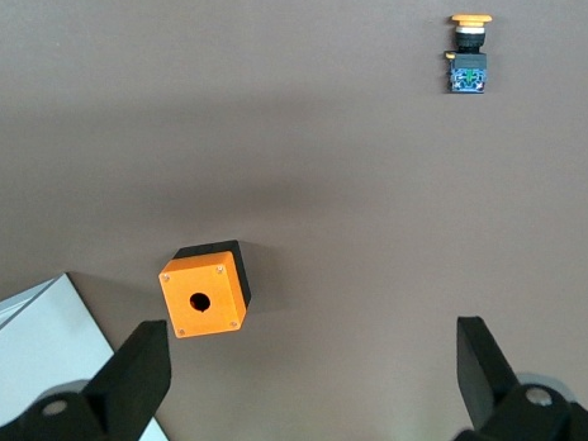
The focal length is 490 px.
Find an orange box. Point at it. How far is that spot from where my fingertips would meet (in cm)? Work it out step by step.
Where the fingertips would meet: at (312, 327), depth ~ 16.4 cm
Orange box: at (205, 285), depth ~ 51.2 cm
Forward = object depth - fingertip depth = 51.2 - 16.4 = 34.8 cm
Right of the fingertips ~ -13.5 cm
Down from the fingertips ~ 8.3 cm
Total distance = sqrt(forward**2 + right**2 + down**2) = sqrt(34.8**2 + (-13.5)**2 + 8.3**2) = 38.2 cm
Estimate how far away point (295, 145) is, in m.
0.540
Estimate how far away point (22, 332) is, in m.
0.481
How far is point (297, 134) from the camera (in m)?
0.537
